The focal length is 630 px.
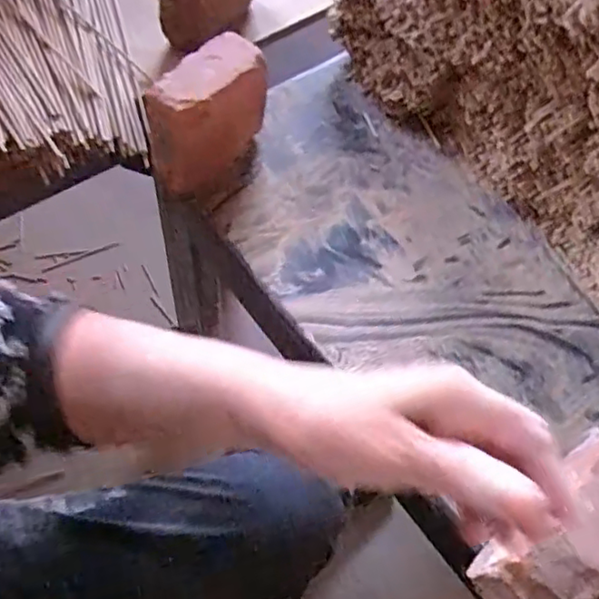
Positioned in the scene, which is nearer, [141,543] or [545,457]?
[545,457]

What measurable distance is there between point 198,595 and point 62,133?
42.3 centimetres

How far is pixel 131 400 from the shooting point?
1.165ft

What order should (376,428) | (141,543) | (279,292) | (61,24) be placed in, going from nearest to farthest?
(376,428) < (141,543) < (279,292) < (61,24)

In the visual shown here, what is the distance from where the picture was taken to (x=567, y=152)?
0.614 m

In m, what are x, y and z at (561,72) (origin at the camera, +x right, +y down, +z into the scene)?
(0.247, -0.214, 0.589)

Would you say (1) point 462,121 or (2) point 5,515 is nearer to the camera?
(2) point 5,515

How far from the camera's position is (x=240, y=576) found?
1.528 ft

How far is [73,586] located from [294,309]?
28.8cm

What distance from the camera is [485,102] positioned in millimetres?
635

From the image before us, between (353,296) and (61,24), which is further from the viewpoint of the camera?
(61,24)

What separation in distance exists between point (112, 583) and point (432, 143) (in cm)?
53.2

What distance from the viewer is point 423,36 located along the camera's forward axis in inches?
24.89

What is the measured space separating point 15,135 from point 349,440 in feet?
1.554

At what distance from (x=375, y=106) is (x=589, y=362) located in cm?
35.8

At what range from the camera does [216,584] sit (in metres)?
0.462

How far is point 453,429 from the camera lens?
28.7cm

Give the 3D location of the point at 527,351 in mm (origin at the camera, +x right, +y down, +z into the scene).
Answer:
(217, 50, 597)

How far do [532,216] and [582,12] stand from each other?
22.8cm

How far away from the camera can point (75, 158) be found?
1.982ft

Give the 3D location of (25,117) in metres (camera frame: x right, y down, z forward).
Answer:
(-0.261, -0.174, 0.596)

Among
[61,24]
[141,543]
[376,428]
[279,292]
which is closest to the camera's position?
[376,428]

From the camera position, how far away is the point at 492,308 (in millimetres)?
613
